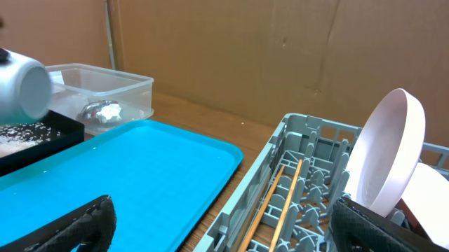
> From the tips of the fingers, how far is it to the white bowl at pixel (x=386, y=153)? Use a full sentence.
Measured at the fingertips, my distance to the white bowl at pixel (x=386, y=153) is 29.0 cm.
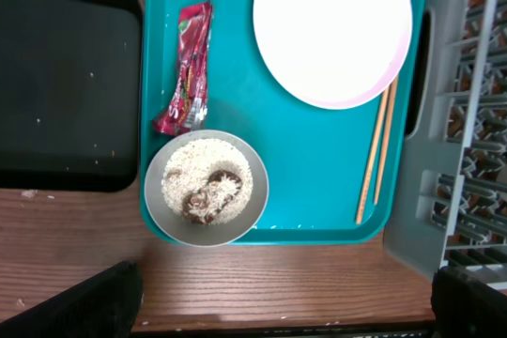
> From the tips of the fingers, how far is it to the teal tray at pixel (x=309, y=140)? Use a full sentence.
Measured at the fingertips, my distance to the teal tray at pixel (x=309, y=140) is 28.4 cm.
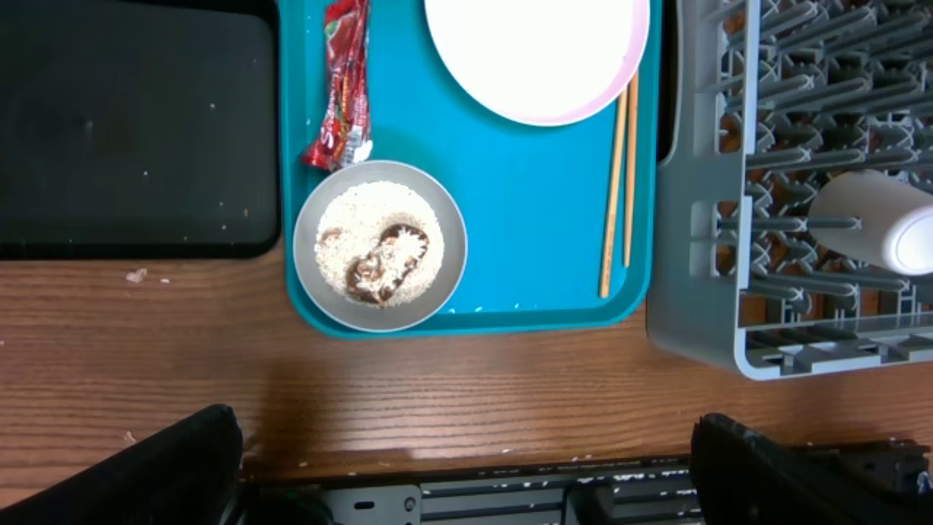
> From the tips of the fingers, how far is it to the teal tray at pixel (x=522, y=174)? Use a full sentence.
Measured at the fingertips, my distance to the teal tray at pixel (x=522, y=174) is 32.3 cm.
